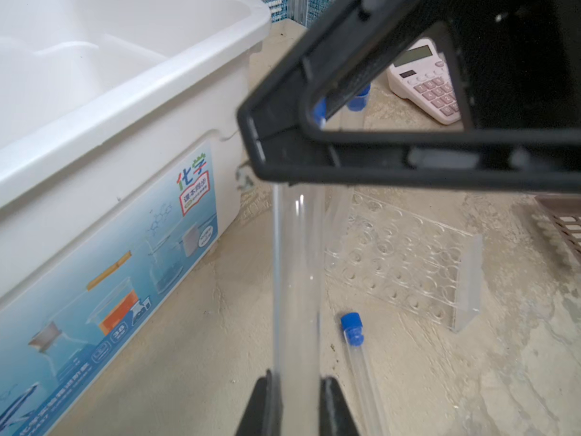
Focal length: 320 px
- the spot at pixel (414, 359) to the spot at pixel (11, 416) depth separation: 0.081 m
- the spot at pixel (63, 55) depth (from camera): 0.298 m
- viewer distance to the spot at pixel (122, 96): 0.130 m
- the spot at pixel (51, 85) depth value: 0.300 m
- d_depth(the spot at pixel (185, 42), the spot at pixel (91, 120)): 0.126 m
